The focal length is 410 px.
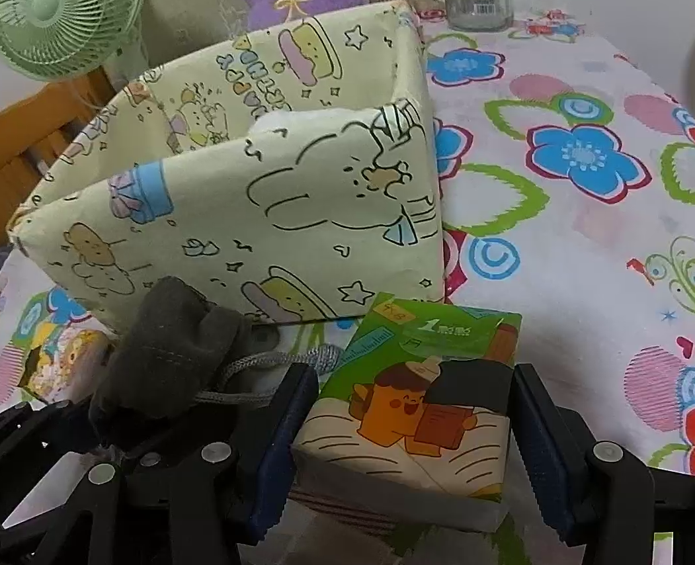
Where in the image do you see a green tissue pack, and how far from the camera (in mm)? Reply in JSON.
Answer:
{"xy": [415, 398], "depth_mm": 99}

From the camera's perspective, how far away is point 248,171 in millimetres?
117

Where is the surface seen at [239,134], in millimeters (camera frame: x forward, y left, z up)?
(266, 79, 101)

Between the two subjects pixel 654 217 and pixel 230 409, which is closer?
pixel 230 409

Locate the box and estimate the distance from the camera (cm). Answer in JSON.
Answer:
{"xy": [256, 206], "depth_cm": 12.9}

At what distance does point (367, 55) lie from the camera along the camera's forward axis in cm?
21.7

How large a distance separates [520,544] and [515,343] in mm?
73

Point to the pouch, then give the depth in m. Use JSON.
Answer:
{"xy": [170, 345], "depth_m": 0.138}

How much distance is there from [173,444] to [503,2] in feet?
1.568

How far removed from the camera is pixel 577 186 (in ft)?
0.650

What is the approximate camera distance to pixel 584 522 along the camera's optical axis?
5.6cm

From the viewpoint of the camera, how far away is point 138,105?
0.236m

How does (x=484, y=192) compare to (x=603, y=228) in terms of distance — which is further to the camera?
(x=484, y=192)

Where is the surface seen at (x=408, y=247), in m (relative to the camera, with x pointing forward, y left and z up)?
(0.141, -0.021, 0.012)

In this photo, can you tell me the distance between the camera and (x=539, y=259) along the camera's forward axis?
177mm

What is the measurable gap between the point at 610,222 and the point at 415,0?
41.4cm

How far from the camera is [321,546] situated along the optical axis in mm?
124

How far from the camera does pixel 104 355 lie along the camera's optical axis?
0.200 meters

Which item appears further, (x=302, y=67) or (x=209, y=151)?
(x=302, y=67)

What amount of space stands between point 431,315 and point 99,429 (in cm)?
12.8
